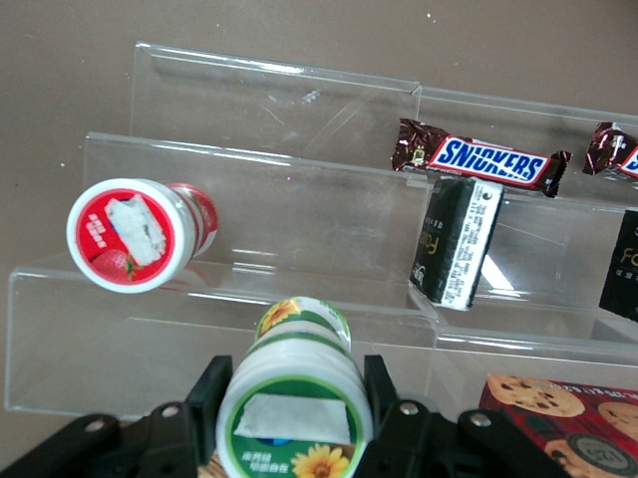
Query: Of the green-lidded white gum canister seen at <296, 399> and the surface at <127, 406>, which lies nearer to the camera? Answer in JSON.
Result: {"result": "green-lidded white gum canister seen at <296, 399>"}
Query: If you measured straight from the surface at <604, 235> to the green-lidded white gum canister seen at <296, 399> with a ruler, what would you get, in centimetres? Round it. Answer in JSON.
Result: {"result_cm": 37}
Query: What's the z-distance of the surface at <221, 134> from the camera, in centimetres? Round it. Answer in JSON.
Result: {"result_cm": 34}
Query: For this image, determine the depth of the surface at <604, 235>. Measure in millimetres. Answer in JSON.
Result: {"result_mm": 362}
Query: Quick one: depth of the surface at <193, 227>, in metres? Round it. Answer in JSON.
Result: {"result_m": 0.20}
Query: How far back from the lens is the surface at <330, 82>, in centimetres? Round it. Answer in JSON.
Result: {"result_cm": 34}
